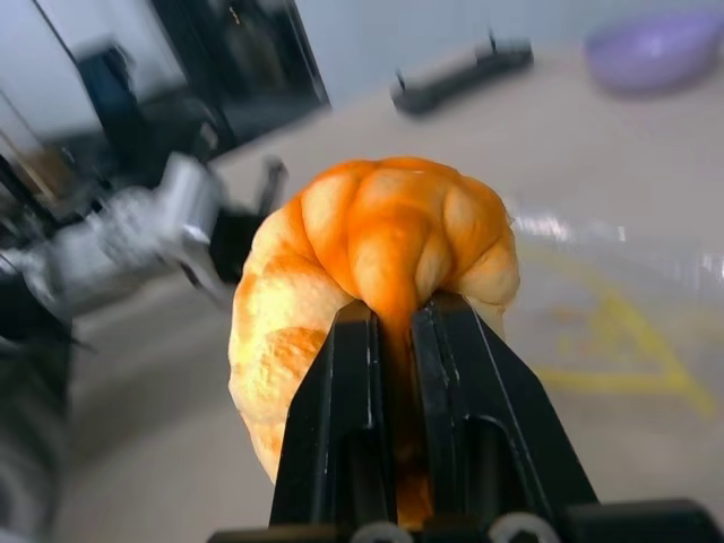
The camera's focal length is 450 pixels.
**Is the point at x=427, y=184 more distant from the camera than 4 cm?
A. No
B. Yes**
B. Yes

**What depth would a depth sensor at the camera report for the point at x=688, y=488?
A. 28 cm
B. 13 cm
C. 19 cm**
C. 19 cm

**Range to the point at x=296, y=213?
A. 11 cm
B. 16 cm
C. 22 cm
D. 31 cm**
A. 11 cm

